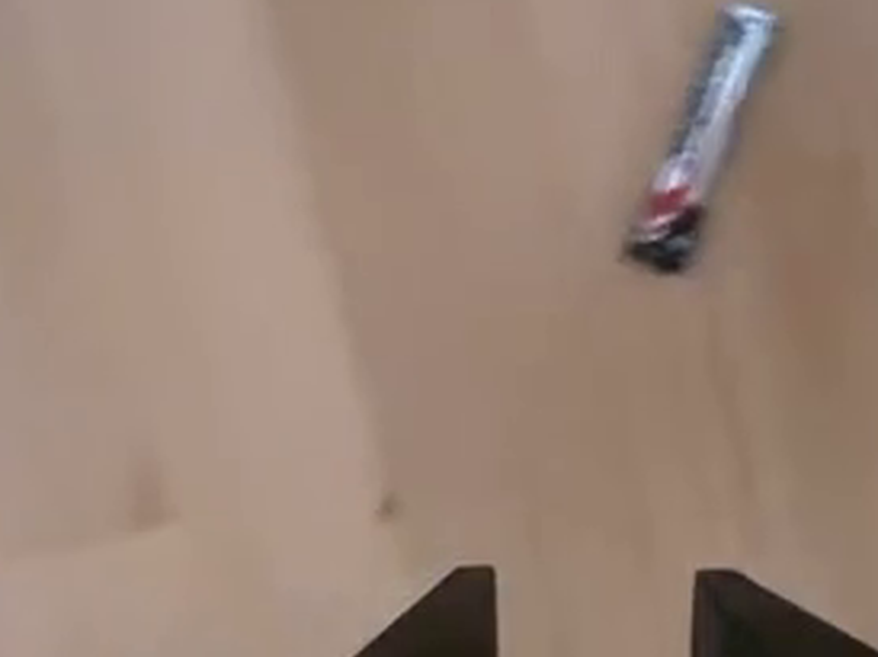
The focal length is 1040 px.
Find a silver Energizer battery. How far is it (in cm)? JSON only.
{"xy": [661, 245], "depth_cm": 17.8}
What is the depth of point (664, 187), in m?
0.18
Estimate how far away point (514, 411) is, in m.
0.19
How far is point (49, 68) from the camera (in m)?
0.20
